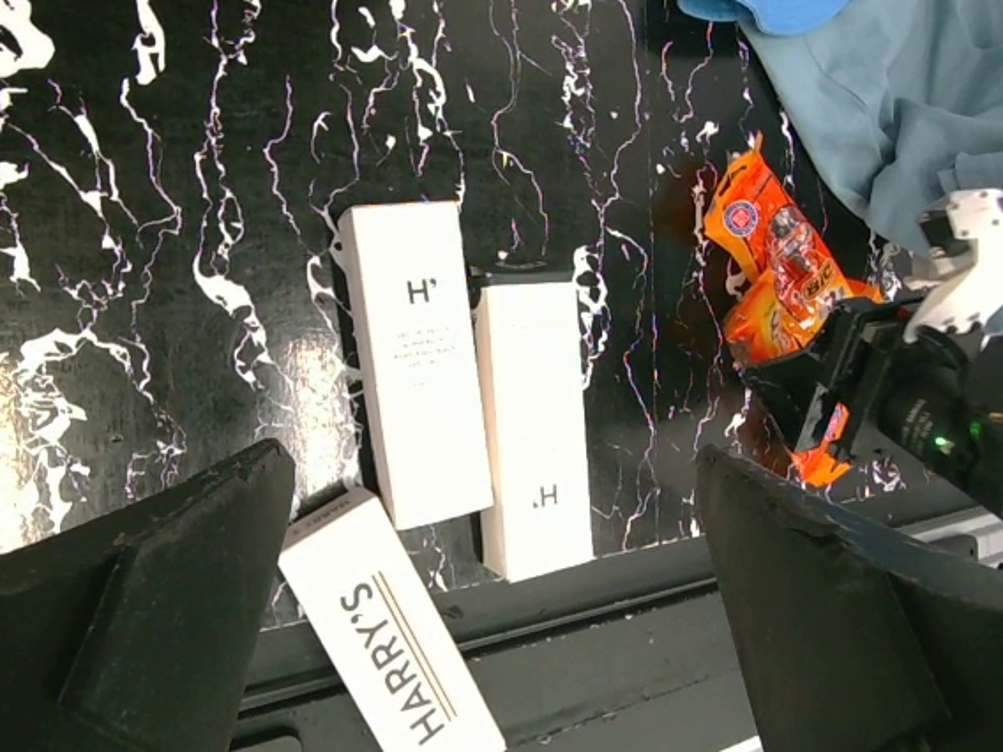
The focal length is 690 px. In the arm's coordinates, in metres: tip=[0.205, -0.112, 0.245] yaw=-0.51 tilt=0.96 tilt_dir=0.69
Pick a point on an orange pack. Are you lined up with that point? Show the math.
Orange pack: at (754, 219)
Where the gripper would land if lowered vertically: (292, 403)
Offset right in the image ≈ 0.303 m
Offset up in the image ≈ 0.126 m
Image right, in the arm's axes = (cos(yaw), sin(yaw)) = (cos(-0.51), sin(-0.51)) = (0.873, -0.488)
Image up, in the arm's axes = (-sin(yaw), cos(yaw)) = (0.488, 0.873)
Move = offset right × image right + offset up × image up = 0.303 × (0.873, -0.488) + 0.126 × (0.488, 0.873) = (0.326, -0.038) m
Goal = tip + move = (0.205, -0.112) + (0.326, -0.038) = (0.531, -0.150) m
Distance to move = √(0.326² + (-0.038)²) = 0.328 m
Lined up (within 0.02 m)? 0.328 ≥ 0.02, so no
